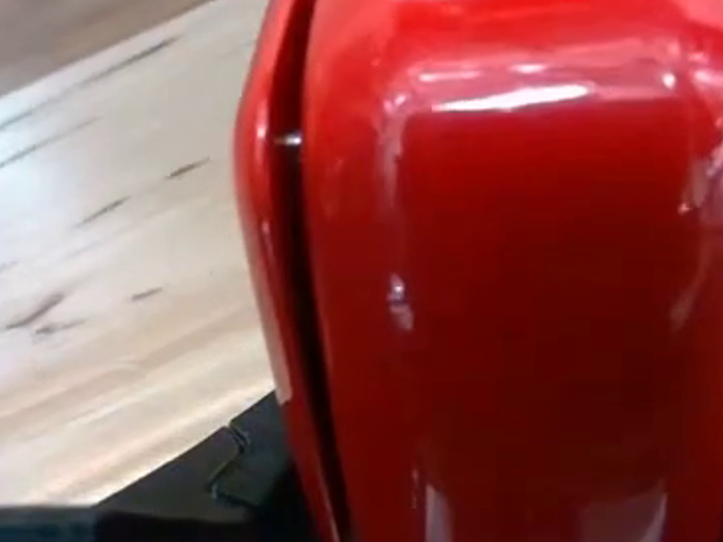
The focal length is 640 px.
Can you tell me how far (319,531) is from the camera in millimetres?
69

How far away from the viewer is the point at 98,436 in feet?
0.485

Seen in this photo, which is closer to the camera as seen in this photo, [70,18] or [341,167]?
[341,167]

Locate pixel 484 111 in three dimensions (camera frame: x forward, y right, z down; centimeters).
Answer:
(4.5, 0.9, -1.1)

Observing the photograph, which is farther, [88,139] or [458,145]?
[88,139]

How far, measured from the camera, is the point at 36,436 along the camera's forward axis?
0.146 meters

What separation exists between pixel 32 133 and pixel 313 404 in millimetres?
84

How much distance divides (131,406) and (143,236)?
0.135ft

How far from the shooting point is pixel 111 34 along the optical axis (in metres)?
0.109

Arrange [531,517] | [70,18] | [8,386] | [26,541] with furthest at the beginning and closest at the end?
[8,386] > [70,18] > [531,517] > [26,541]

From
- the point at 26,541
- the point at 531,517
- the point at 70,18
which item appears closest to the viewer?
the point at 26,541

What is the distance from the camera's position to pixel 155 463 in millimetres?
153

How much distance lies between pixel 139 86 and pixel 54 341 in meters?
0.056

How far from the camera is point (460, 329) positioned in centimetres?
5.1

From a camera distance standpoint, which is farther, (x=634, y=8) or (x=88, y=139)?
(x=88, y=139)

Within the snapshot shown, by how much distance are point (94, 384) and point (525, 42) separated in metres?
0.124

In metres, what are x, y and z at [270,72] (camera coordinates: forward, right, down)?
(0.051, -0.007, -0.015)

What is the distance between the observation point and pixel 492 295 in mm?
49

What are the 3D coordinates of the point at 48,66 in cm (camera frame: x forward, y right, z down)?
(11.1, -5.1, -3.4)

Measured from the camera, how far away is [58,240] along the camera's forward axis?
125 mm

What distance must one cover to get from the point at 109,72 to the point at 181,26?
0.047 ft

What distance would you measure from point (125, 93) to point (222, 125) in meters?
0.016

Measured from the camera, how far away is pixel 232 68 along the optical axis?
113mm
